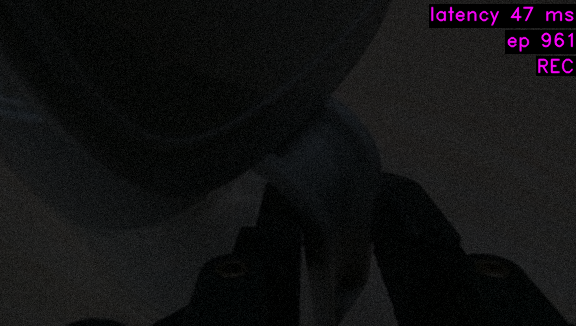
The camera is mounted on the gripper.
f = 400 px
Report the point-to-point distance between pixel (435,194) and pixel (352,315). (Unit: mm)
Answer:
roughly 69 mm
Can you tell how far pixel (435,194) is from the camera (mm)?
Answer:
roughly 179 mm
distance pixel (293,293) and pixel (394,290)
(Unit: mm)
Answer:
roughly 23 mm
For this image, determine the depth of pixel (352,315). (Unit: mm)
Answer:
roughly 146 mm
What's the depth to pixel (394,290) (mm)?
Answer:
roughly 82 mm
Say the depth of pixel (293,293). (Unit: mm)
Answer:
roughly 74 mm
